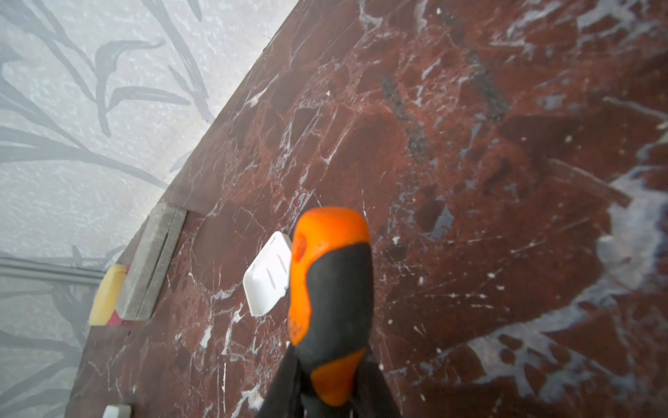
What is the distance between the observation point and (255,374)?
0.172 m

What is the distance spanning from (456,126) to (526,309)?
91 millimetres

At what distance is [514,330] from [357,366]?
0.219 feet

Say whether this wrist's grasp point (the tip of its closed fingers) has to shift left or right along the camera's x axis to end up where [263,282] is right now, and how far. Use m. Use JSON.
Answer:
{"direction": "left", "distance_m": 0.048}

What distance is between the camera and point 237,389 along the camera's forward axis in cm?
17.9

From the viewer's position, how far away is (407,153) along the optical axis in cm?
14.9

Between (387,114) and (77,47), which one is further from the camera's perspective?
(77,47)

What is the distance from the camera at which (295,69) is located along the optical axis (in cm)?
29.4

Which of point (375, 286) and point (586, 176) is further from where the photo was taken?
point (375, 286)

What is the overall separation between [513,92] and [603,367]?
0.113 meters

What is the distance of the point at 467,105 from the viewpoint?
0.133m

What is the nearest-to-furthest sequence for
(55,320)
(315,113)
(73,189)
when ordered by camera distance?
(315,113) → (73,189) → (55,320)

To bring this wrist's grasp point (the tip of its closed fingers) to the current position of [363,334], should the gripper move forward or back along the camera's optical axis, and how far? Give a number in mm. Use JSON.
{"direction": "back", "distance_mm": 33}

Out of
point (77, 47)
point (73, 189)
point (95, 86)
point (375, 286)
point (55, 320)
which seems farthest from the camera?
point (55, 320)

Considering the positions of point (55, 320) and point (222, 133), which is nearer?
point (222, 133)

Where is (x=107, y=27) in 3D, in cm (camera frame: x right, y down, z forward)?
(-33.3, -26.3, 36.0)

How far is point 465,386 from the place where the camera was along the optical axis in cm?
9.5

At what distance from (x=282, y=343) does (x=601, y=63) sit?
0.218 m

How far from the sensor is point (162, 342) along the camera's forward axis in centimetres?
29.0

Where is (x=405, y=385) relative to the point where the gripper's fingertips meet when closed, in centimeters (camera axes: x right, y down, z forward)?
(3.8, 2.5, 1.4)

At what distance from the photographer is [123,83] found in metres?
0.411

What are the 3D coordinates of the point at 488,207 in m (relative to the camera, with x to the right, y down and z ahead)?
(0.077, -0.001, 0.110)

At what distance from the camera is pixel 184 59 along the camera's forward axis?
41.1cm

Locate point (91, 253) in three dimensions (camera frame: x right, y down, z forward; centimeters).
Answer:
(-63.9, 11.0, 64.3)

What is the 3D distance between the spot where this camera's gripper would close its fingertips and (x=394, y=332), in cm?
4.5

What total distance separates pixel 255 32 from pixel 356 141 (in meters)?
0.363

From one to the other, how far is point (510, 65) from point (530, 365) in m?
0.133
